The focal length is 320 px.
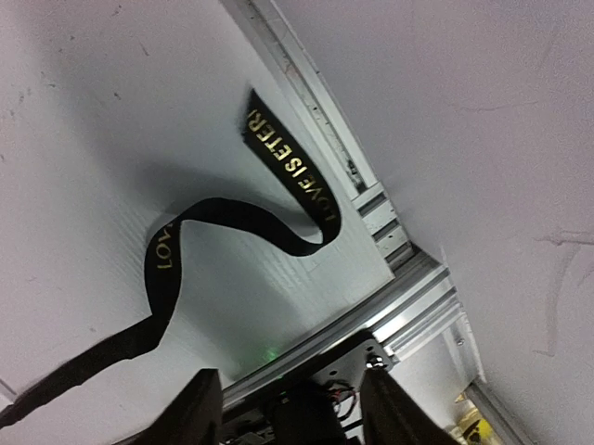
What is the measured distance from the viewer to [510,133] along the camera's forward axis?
0.292 feet

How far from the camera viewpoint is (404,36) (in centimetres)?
10.3

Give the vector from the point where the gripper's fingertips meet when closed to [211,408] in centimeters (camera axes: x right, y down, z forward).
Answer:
(-2.5, 0.1, -1.6)

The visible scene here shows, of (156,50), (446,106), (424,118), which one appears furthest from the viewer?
(156,50)

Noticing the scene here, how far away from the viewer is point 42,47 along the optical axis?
13.2 centimetres

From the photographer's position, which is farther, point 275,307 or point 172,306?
point 275,307

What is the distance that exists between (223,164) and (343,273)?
0.128 m

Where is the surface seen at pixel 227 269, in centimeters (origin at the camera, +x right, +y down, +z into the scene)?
(-4.5, 3.3, 22.4)

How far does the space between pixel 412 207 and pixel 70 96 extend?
9.52 inches

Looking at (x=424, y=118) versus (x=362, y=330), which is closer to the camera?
(x=424, y=118)

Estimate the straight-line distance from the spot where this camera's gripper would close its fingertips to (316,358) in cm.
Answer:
18.8

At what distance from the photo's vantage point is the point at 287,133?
19.4 cm

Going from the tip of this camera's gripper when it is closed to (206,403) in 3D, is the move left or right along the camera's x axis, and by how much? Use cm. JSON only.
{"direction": "left", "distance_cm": 2.5}

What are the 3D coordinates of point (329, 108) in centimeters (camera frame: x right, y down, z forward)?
(2.6, -7.6, 20.3)

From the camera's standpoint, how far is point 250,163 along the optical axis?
0.197 meters

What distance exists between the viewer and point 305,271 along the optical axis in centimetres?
24.1

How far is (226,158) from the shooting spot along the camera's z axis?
0.632 feet

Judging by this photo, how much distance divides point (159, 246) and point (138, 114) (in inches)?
3.35

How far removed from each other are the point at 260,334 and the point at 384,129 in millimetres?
186

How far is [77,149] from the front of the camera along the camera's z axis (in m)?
0.165

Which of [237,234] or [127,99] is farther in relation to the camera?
[237,234]

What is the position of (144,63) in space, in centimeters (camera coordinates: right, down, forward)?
(-8.5, -9.3, 15.7)

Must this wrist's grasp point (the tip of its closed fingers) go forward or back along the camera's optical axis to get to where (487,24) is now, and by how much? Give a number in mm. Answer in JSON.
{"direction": "back", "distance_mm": 28}

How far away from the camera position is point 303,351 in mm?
270

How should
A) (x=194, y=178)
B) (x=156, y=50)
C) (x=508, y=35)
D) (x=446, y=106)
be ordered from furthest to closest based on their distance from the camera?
1. (x=194, y=178)
2. (x=156, y=50)
3. (x=446, y=106)
4. (x=508, y=35)

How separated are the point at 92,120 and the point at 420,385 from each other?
0.428 metres

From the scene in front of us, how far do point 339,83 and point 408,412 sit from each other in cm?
17.8
